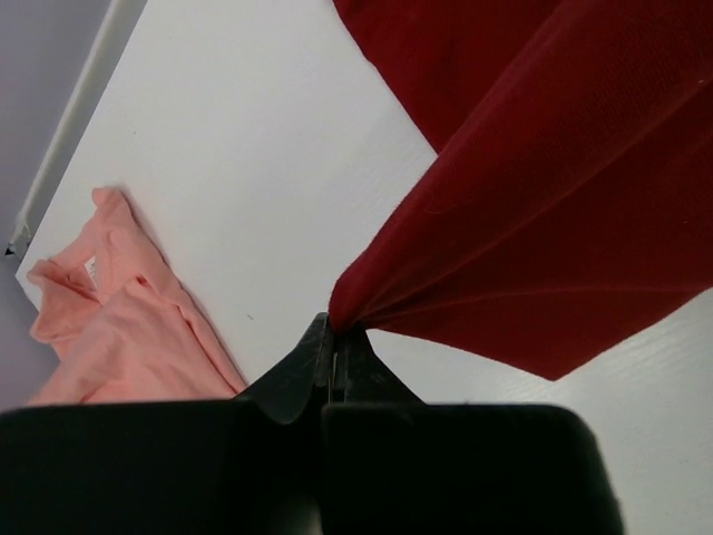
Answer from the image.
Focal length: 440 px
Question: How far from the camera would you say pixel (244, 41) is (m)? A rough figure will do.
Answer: approximately 0.32 meters

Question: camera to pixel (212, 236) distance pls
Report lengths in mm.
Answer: approximately 375 millimeters

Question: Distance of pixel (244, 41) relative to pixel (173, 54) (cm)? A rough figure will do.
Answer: approximately 7 centimeters

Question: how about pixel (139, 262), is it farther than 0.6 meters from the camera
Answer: no

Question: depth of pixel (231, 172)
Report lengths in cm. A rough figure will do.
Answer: approximately 35 centimeters

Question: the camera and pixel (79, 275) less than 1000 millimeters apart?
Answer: yes

